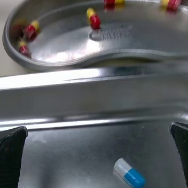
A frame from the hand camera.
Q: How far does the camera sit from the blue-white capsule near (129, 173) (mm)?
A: 120 millimetres
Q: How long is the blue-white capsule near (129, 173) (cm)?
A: 2.0 centimetres
